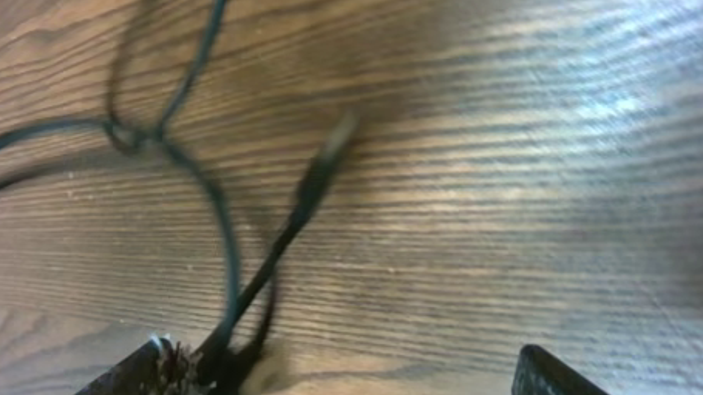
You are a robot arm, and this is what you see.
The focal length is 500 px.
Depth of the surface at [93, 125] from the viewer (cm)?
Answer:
24.3
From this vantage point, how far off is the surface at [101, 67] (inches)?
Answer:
9.2
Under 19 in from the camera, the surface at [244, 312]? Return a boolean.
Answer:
True
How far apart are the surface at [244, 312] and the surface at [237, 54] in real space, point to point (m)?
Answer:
0.100
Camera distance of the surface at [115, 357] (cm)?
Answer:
26.4
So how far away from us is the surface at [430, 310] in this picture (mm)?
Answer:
154
